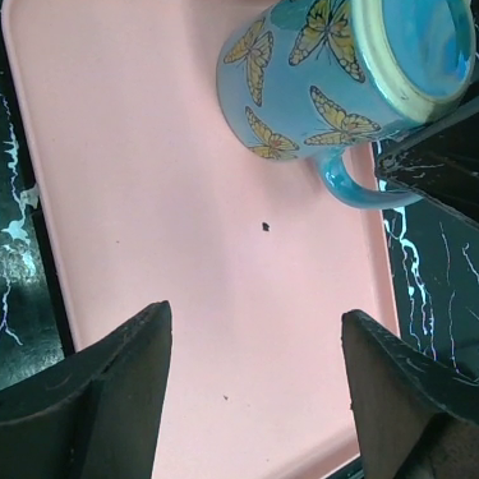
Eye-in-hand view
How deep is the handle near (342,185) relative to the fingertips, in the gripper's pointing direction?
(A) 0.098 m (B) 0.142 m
B
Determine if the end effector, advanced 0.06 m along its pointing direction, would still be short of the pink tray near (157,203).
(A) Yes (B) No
A
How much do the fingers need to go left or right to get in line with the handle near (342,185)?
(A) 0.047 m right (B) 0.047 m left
A
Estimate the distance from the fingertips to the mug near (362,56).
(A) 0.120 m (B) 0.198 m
A
